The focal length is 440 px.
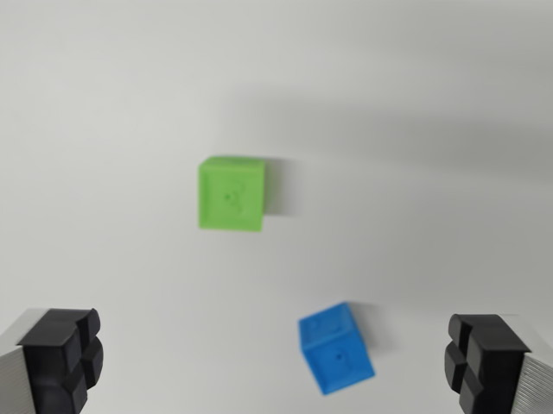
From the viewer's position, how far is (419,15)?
0.377 meters

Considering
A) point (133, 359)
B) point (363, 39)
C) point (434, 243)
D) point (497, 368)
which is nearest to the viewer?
point (497, 368)

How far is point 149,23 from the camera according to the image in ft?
1.246

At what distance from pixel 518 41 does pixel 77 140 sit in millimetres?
403

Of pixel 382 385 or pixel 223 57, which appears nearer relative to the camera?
pixel 223 57

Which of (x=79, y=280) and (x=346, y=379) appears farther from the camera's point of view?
(x=79, y=280)

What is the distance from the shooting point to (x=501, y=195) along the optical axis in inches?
16.36

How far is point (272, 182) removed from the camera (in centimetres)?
41.4

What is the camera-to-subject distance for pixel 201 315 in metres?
0.449

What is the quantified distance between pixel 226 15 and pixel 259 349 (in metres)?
0.325

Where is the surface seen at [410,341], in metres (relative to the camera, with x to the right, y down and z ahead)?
(0.132, 0.138, 0.455)

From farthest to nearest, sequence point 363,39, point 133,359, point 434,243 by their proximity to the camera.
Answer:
point 133,359, point 434,243, point 363,39

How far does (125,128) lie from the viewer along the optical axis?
40.2 cm

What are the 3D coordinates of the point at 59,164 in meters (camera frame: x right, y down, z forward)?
(-0.209, -0.041, 0.411)

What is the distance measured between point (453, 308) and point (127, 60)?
0.390 metres

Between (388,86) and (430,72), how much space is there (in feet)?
0.126

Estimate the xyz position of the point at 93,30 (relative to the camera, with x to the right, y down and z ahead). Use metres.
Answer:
(-0.164, -0.154, 0.382)

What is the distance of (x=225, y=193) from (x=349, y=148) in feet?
0.406

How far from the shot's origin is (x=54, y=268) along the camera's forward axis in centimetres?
43.7

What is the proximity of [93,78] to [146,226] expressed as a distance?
14.2cm

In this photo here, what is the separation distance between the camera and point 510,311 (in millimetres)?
445

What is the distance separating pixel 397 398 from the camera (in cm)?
47.1

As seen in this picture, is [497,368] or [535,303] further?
[535,303]
